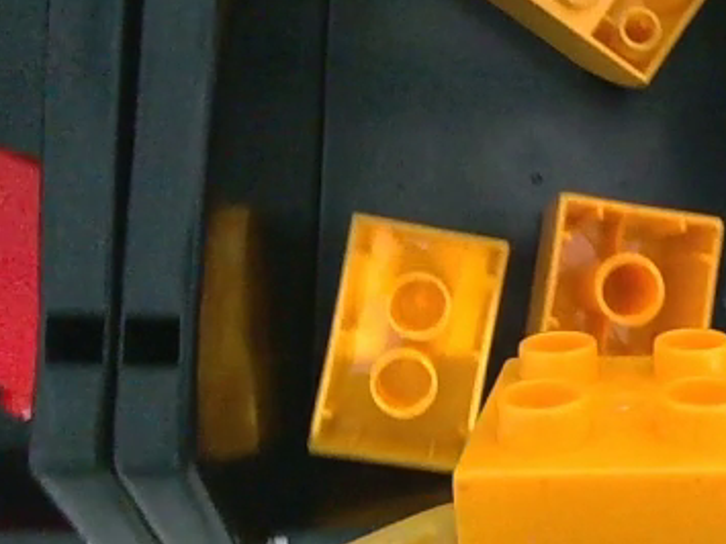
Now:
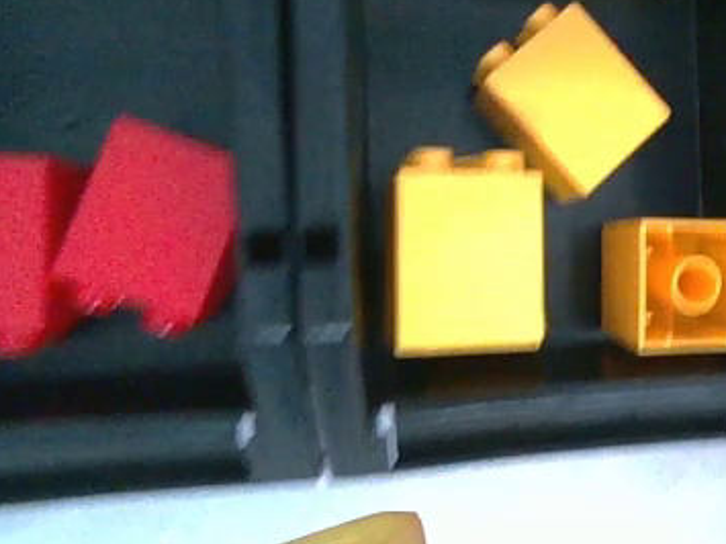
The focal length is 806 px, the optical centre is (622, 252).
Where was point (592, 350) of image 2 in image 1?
hidden
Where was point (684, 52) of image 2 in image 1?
[719, 94]
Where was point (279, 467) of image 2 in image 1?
out of view
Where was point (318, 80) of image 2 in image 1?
[167, 111]
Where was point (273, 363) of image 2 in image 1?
[82, 488]
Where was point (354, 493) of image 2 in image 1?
out of view
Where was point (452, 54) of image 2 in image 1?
[433, 85]
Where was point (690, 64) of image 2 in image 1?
out of view
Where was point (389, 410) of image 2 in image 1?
[282, 541]
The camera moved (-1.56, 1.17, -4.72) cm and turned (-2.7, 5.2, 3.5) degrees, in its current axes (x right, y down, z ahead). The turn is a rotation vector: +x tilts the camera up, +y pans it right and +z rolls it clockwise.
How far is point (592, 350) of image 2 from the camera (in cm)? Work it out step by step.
In image 1: hidden, so can't triangulate
Estimated depth ≈ 22.8 cm
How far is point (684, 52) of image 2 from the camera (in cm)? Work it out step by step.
In image 1: (719, 94)
Lens distortion: small
Corrected for the turn = (719, 94) rotated by (2.7, -5.2, -3.5) degrees = (635, 52)
Disparity in x = 635 − 684 = -49 px
Pixels from centre = 635 − 622 = 13 px
Depth = (focal length × move right − pixels from centre × move ahead) ÷ disparity = (806 × (-1.56) − 13 × (-4.72)) ÷ (-49) = (-1257.36 − (-61.36)) ÷ (-49) = -1196 ÷ (-49) = 24.4 cm
